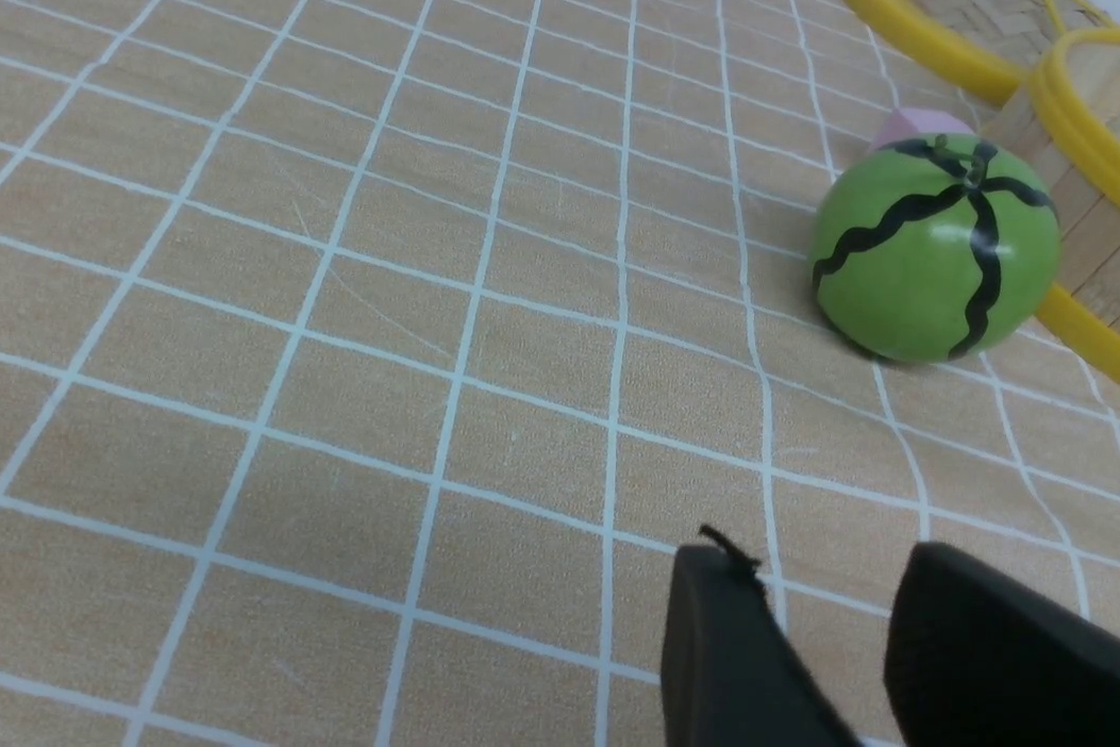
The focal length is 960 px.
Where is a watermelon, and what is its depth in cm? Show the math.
Pixel: (935, 248)
Edges: (934, 136), (934, 361)
Span in the image = 361 - 136 = 225 px
Physical span: about 7.2 cm
Distance = focal length * physical span / span in the image = 960 * 7.2 / 225 = 30.7 cm
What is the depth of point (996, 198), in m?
0.293
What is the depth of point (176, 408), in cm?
24.0
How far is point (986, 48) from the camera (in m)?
0.540
